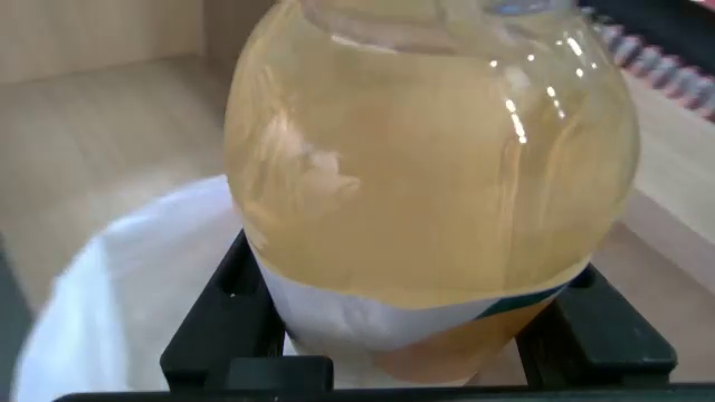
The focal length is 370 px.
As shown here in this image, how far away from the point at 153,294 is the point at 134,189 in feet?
0.63

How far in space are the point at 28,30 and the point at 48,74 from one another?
0.180ft

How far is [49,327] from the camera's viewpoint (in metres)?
0.22

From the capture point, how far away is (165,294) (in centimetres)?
26.2

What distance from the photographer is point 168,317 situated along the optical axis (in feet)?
0.86

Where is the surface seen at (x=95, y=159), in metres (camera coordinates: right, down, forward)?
(-0.302, -0.046, 0.413)

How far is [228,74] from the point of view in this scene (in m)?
0.58

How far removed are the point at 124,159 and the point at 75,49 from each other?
16.3 centimetres

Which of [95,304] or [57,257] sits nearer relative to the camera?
[95,304]

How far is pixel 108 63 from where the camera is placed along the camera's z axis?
482 millimetres

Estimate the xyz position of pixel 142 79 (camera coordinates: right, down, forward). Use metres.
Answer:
(-0.311, -0.173, 0.519)

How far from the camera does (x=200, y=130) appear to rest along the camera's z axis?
48.4 centimetres

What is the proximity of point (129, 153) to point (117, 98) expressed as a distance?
4.22 inches

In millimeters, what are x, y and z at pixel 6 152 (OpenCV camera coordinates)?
(-384, -51, 391)

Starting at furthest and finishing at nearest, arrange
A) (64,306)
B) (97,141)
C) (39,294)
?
1. (97,141)
2. (39,294)
3. (64,306)

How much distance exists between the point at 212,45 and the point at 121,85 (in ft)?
0.46

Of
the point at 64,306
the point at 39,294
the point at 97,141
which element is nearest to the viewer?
the point at 64,306

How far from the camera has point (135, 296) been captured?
9.93 inches

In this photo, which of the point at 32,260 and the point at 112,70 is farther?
the point at 112,70

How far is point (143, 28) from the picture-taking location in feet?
1.57

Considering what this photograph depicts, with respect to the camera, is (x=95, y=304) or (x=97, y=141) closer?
(x=95, y=304)

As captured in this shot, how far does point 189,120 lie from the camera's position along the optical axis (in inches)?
19.32

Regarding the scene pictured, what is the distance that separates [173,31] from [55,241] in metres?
0.32
